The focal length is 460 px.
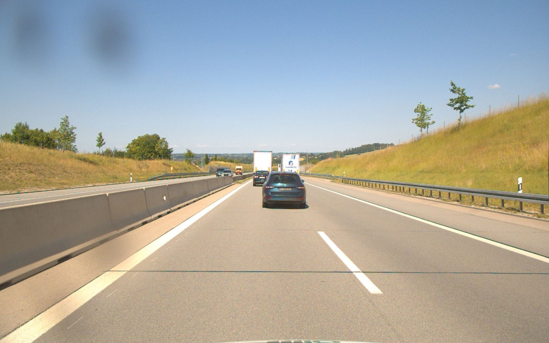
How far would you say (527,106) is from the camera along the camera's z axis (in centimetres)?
3722

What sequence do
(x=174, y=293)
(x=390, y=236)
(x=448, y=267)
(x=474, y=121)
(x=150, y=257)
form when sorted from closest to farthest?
1. (x=174, y=293)
2. (x=448, y=267)
3. (x=150, y=257)
4. (x=390, y=236)
5. (x=474, y=121)

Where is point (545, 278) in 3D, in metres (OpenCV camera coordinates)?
(3.88, 1.53, 6.72)

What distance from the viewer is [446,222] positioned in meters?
14.1

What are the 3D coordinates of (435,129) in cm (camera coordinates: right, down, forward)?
(1803, -430, 5304)

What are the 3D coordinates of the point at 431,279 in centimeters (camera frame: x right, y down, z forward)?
(218, 151, 660)

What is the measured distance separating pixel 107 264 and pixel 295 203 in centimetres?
1007

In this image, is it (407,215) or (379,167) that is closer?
(407,215)

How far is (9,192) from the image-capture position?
3174 cm

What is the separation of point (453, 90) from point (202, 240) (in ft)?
134

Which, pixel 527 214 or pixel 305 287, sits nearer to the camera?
pixel 305 287

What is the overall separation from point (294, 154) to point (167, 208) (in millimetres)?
53130

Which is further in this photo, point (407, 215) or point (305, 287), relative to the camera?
point (407, 215)

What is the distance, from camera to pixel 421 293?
5.86 metres

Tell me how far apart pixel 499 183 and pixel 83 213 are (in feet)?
67.8

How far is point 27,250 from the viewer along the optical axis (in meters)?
7.02

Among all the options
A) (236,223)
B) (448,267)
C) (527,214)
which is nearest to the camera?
(448,267)

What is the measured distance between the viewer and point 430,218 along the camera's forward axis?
599 inches

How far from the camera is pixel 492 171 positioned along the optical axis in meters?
26.3

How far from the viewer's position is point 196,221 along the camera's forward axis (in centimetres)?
1387

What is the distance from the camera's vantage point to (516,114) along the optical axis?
3697 centimetres

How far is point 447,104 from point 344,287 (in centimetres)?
4288

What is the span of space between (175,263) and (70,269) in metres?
1.66
